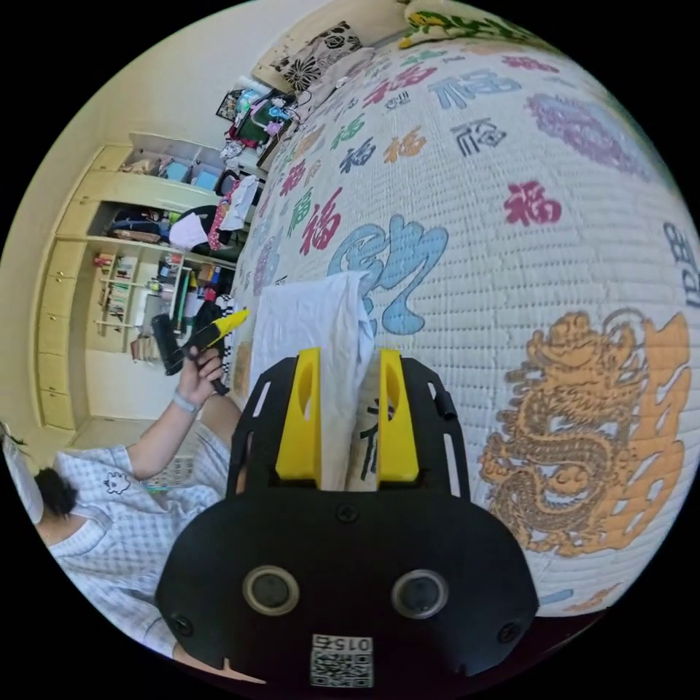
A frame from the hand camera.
Prompt: Is the surface at 185,253 or is the surface at 401,237 the farther one from the camera?
Response: The surface at 185,253 is more distant.

Prompt: What's the range from the camera to the surface at 237,195, in cm?
Response: Around 102.3 cm.

Prompt: From this vantage point, how far off is the surface at 444,197, in cm?
Response: The camera is 14.0 cm from the surface at 444,197.

Prompt: The surface at 515,330 or the surface at 378,275: which one is nearer the camera?
Response: Looks like the surface at 515,330.

Prompt: In this picture, how far from the camera is the surface at 465,277, in cm?
Response: Approximately 13.0 cm.

Prompt: Roughly how far is the surface at 378,275 from the surface at 465,277 in the actual scene, in cm?
Response: It comes to 8.4 cm.

